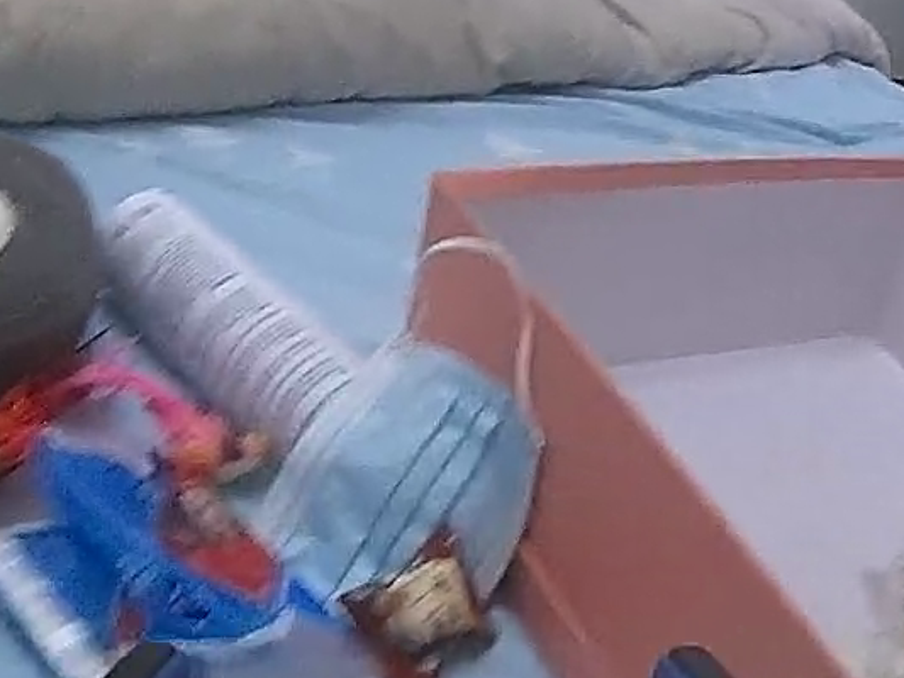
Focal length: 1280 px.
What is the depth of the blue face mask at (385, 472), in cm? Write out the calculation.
Real span ≈ 9.4 cm
Edges: (305, 432), (519, 539)
Span in pixels = √((519 − 305)² + (539 − 432)²) = 239 px
Depth = focal length × real span ÷ span in pixels = 1280 × 9.4 ÷ 239 = 50.3 cm
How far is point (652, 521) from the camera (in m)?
0.412
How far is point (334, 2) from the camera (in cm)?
76.8
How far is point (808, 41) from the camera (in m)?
1.074
